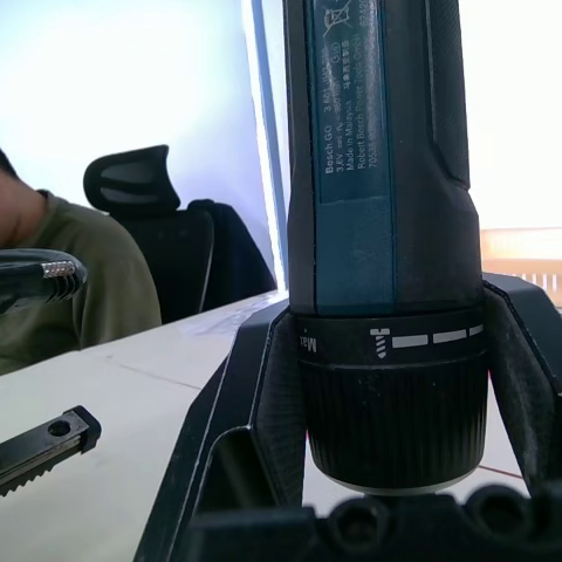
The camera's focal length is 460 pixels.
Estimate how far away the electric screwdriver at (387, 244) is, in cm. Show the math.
Real size ~ 3.5 cm
Edges: (290, 251), (478, 239)
Size in pixels = sqrt((478 - 290)**2 + (251 - 239)**2) = 188 px
Distance = focal length * real size / size in pixels = 460 * 3.5 / 188 = 8.6 cm
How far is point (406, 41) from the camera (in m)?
0.079
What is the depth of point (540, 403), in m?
0.064
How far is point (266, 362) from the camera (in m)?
0.072
